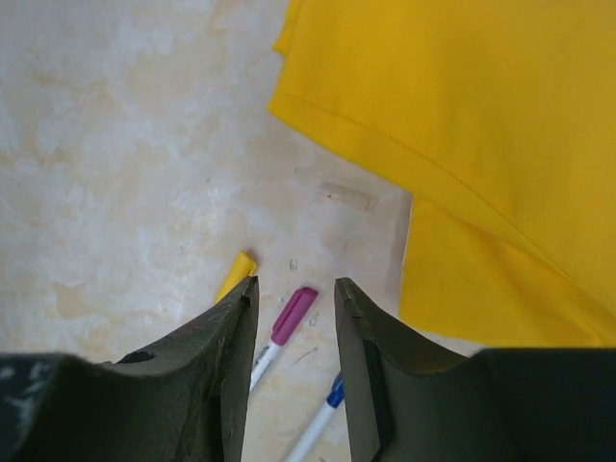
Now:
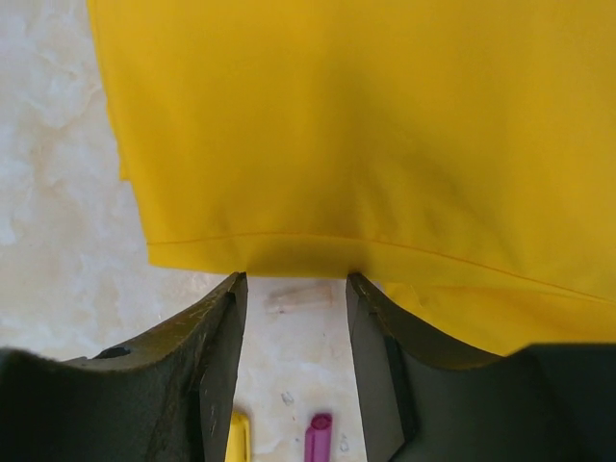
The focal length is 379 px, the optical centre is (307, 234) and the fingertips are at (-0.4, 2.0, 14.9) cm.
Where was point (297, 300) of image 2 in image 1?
[343, 194]
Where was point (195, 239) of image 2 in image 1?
[315, 103]
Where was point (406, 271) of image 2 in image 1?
[437, 194]
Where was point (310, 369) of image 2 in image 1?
[322, 251]
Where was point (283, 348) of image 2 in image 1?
[312, 227]
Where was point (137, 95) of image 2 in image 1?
out of view
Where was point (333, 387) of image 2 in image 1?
[330, 273]
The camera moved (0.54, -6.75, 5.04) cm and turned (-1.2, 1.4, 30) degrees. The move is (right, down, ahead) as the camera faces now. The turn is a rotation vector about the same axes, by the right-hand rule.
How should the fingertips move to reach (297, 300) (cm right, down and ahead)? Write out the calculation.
In image 1: (343, 194)
Lens distortion: small
Without the rotation = (343, 194) rotated by (1.2, -1.4, -30) degrees = (307, 176)
Shift in y = 176 − 300 = -124 px
Pixels from centre = 176 − 234 = -58 px
Depth = (focal length × move down − pixels from centre × move ahead) / shift = (379 × (-6.75) − (-58) × 5.04) / (-124) = (-2558.25 − (-292.32)) / (-124) = -2265.93 / (-124) = 18.3 cm
Right of the camera = (x − centre x) × depth / focal length = (297 − 307) × 18.3 / 379 = -0.5 cm
Down from the camera = (y − centre y) × depth / focal length = (300 − 234) × 18.3 / 379 = 3.2 cm
Offset = (right, down, depth) − fingertips = (-0.5, 3.2, 18.3) − (-0.4, 2.0, 14.9) = (-0.1, 1.2, 3.4) cm
Would the fingertips close on that exact spot? no
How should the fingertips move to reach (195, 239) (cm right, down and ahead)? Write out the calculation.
In image 1: (315, 103)
Lens distortion: small
Without the rotation = (315, 103) rotated by (1.2, -1.4, -30) degrees = (237, 110)
Shift in y = 110 − 239 = -129 px
Pixels from centre = 110 − 234 = -124 px
Depth = (focal length × move down − pixels from centre × move ahead) / shift = (379 × (-6.75) − (-124) × 5.04) / (-129) = (-2558.25 − (-624.96)) / (-129) = -1933.29 / (-129) = 15.0 cm
Right of the camera = (x − centre x) × depth / focal length = (195 − 307) × 15.0 / 379 = -4.4 cm
Down from the camera = (y − centre y) × depth / focal length = (239 − 234) × 15.0 / 379 = 0.2 cm
Offset = (right, down, depth) − fingertips = (-4.4, 0.2, 15.0) − (-0.4, 2.0, 14.9) = (-4.0, -1.8, 0.1) cm
Would the fingertips close on that exact spot? maybe
